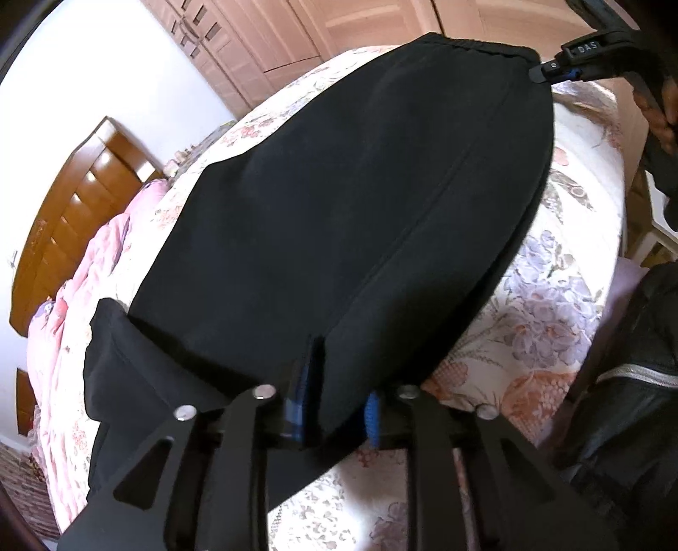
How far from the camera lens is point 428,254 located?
0.116m

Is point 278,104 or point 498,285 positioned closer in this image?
point 498,285

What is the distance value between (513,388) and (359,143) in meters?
0.182

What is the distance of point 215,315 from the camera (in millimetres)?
162

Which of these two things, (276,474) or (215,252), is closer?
(276,474)

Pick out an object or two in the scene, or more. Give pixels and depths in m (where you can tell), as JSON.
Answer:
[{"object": "floral bedspread", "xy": [551, 296], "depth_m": 0.097}, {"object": "pink quilt", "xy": [85, 271]}, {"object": "brown wooden headboard", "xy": [71, 203]}]

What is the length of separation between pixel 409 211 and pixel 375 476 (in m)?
0.134

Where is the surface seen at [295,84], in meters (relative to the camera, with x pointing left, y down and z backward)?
(0.083, -0.372, -0.398)

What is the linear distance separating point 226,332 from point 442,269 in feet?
0.424

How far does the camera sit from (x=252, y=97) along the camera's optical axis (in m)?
0.993

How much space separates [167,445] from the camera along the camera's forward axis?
0.168ft

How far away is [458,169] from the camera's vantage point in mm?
129

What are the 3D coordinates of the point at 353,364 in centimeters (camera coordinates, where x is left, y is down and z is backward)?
(-0.6, 3.6, -10.5)

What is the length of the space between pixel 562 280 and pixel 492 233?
4.8cm

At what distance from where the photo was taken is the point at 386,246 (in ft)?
0.428

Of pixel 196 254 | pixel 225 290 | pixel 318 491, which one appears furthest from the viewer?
pixel 196 254

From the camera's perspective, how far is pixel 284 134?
22.0 centimetres

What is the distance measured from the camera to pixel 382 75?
207 mm
